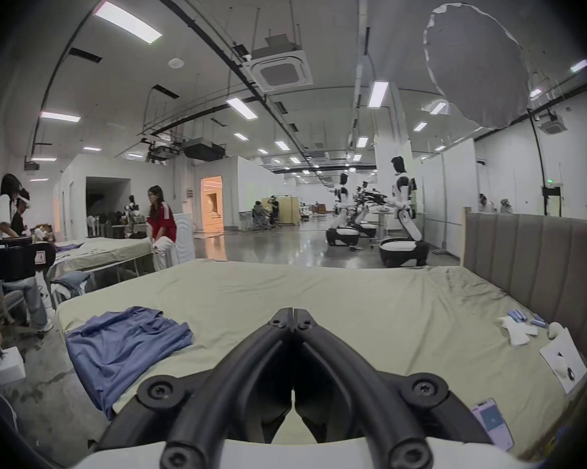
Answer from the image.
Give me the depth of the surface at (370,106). 400.4 centimeters or so.
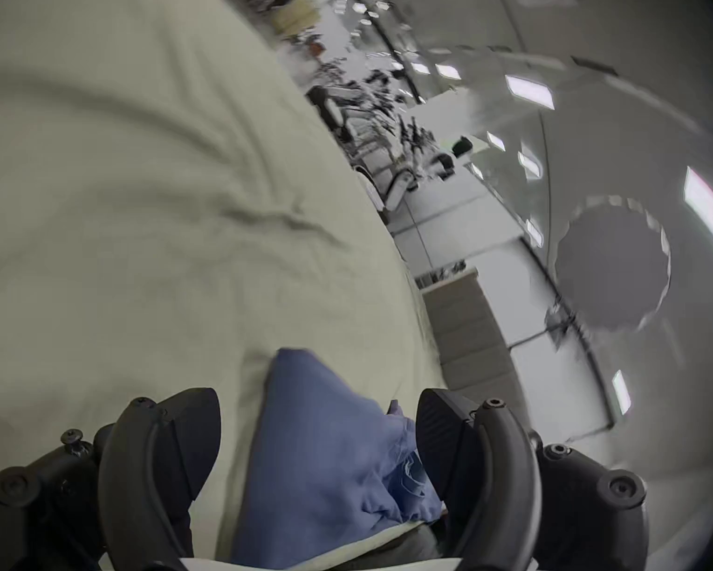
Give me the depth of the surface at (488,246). 291.0 centimeters or so.
